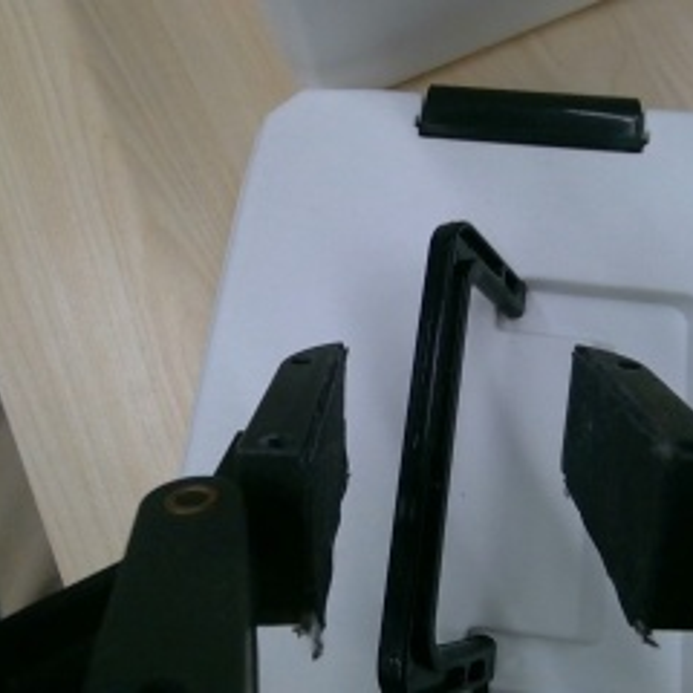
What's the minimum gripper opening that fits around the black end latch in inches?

approx. 0.6 inches

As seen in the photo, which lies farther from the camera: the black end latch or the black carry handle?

the black end latch

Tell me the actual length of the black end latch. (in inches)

approx. 2.6 inches

